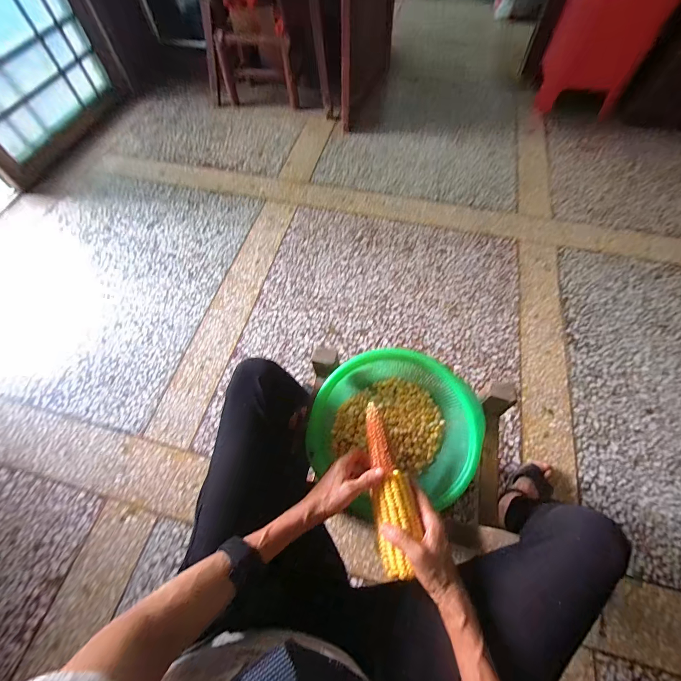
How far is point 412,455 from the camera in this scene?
0.572 metres

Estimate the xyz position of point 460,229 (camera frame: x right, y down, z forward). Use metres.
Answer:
(0.475, -0.441, 1.279)

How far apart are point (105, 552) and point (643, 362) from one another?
5.278 feet

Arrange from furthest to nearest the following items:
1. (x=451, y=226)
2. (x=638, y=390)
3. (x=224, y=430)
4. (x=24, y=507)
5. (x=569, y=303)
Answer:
(x=451, y=226)
(x=569, y=303)
(x=638, y=390)
(x=24, y=507)
(x=224, y=430)

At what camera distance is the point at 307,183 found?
57.02 inches

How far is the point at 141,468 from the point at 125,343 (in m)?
0.417

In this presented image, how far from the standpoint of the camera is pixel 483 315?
3.585 ft

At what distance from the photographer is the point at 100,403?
3.149 ft

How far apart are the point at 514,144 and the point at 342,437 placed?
1708 millimetres

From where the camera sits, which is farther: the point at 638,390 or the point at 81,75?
the point at 81,75

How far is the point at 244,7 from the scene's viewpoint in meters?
1.519

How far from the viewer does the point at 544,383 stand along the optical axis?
3.190ft

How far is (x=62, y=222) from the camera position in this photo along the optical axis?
4.355ft

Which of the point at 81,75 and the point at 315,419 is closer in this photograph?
the point at 315,419

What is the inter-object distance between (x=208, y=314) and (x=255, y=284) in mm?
194

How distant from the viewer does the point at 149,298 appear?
115.1cm

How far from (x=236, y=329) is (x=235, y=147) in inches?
42.14

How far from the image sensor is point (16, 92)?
4.635ft

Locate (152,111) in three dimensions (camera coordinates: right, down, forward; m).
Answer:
(-1.126, -1.371, 1.927)

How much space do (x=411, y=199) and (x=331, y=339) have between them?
2.494 feet

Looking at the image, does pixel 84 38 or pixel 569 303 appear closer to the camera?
pixel 569 303

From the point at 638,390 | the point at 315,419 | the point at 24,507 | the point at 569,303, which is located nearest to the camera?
the point at 315,419

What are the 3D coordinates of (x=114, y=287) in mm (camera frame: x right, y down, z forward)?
(-829, -194, 1180)
